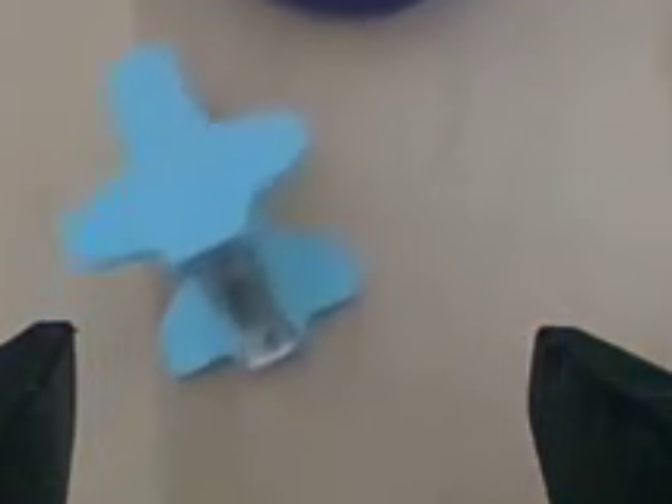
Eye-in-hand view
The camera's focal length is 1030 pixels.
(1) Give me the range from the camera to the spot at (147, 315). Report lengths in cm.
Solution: 17.8 centimeters
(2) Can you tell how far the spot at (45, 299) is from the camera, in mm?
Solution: 178 millimeters
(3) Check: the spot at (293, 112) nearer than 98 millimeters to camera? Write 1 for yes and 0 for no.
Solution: 0
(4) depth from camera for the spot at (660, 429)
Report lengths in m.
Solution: 0.085 meters
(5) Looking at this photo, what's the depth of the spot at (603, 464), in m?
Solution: 0.095 meters
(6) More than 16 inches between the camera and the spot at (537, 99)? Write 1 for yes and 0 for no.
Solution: 0
